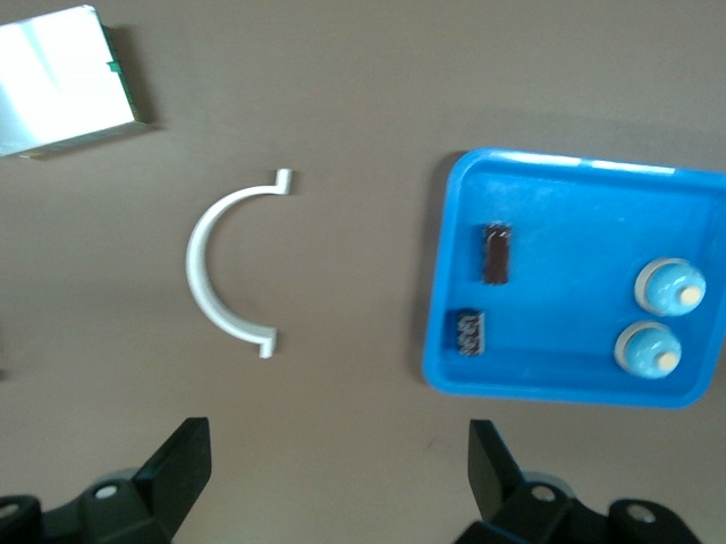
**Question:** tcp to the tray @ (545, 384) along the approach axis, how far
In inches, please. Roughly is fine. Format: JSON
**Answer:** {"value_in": 13}

